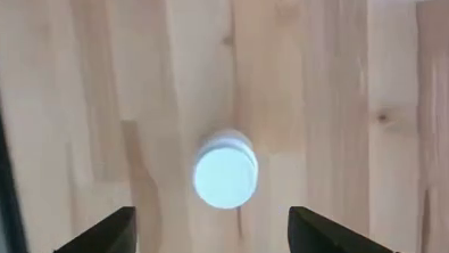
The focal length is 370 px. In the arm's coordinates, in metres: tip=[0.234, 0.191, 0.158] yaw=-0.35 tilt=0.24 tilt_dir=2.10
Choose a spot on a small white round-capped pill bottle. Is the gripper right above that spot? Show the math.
Small white round-capped pill bottle: pixel (225, 174)
Spot straight below the gripper: (237, 159)
Offset right in the image ≈ -0.006 m
Offset up in the image ≈ -0.010 m
Image right, in the arm's axes = (cos(yaw), sin(yaw)) = (cos(-0.35), sin(-0.35)) = (0.939, -0.343)
Image up, in the arm's axes = (-sin(yaw), cos(yaw)) = (0.343, 0.939)
Move = offset right · image right + offset up · image up = -0.006 · (0.939, -0.343) + (-0.010) · (0.343, 0.939) = (-0.009, -0.007) m
Target = tip + move = (0.234, 0.191) + (-0.009, -0.007) = (0.225, 0.184) m
Distance to move = √((-0.009)² + (-0.007)²) = 0.011 m
Lined up (within 0.02 m)? 0.011 < 0.02, so yes
